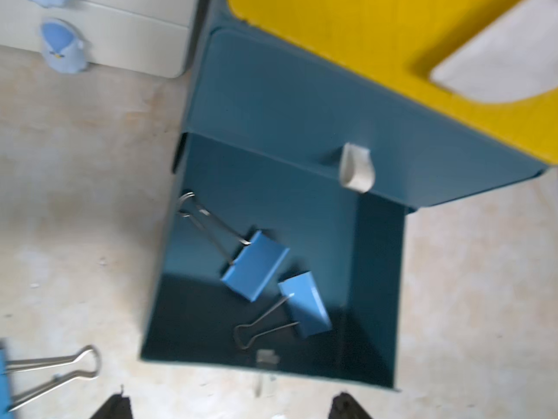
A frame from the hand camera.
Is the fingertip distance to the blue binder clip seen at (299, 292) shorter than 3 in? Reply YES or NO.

NO

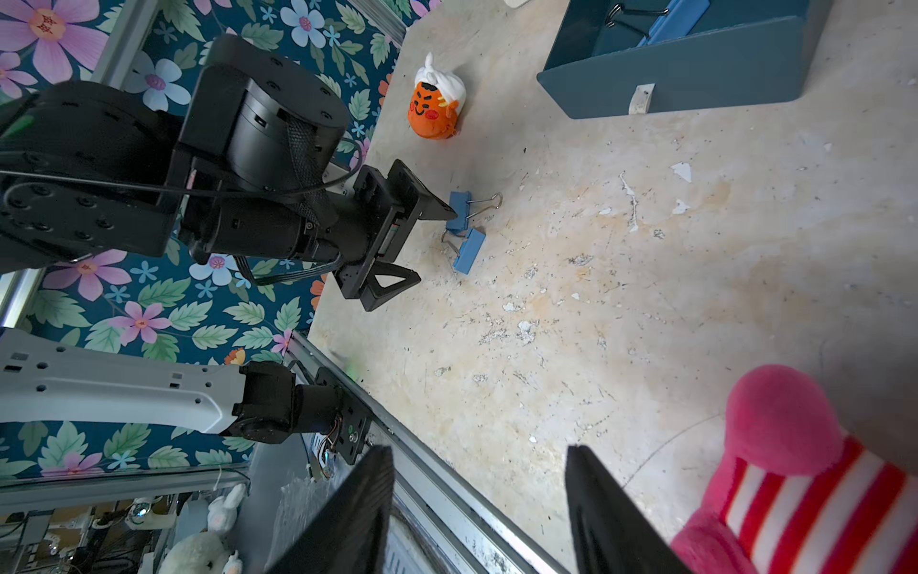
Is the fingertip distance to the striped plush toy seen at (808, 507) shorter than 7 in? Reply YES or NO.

YES

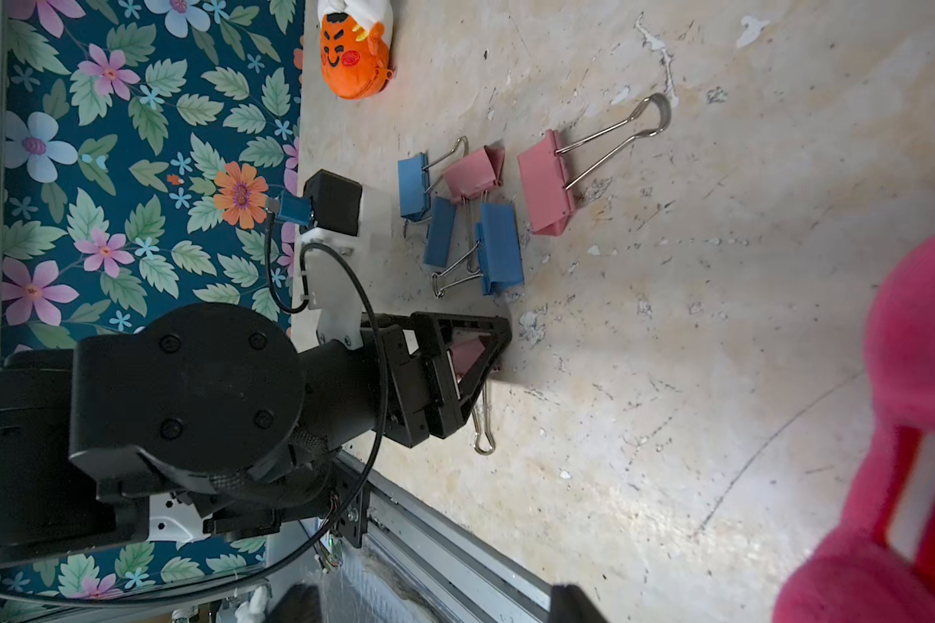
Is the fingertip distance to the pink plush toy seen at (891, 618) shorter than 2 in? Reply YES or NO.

NO

